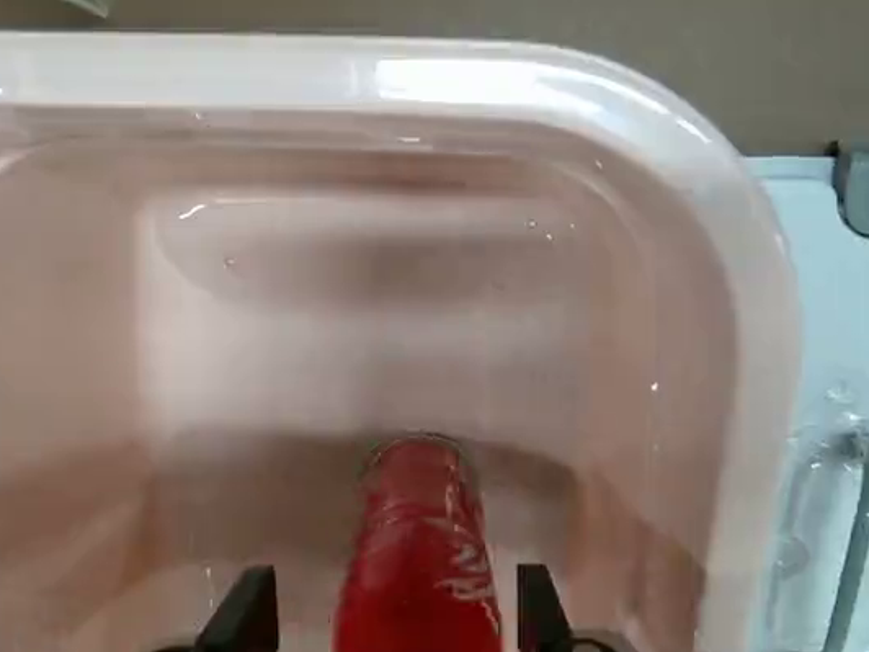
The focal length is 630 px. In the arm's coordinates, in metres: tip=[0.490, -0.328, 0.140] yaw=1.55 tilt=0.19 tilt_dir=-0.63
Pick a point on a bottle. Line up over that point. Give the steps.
Bottle: pixel (414, 605)
Spot straight below the gripper: (400, 585)
Offset right in the picture ≈ 0.009 m
Offset up in the picture ≈ 0.017 m (as if seen from straight overhead; perspective puts the point's pixel below the landing spot)
Picture right, in the arm's axes = (cos(yaw), sin(yaw)) = (cos(1.55), sin(1.55)) = (0.021, 1.000)
Picture up, in the arm's axes = (-sin(yaw), cos(yaw)) = (-1.000, 0.021)
Move = offset right × picture right + offset up × picture up = 0.009 × (0.021, 1.000) + 0.017 × (-1.000, 0.021) = (-0.017, 0.009) m
Target = tip + move = (0.490, -0.328) + (-0.017, 0.009) = (0.473, -0.319) m
Length of the move = √((-0.017)² + 0.009²) = 0.019 m
Lined up before the move (within 0.02 m)? 0.019 < 0.02, so yes
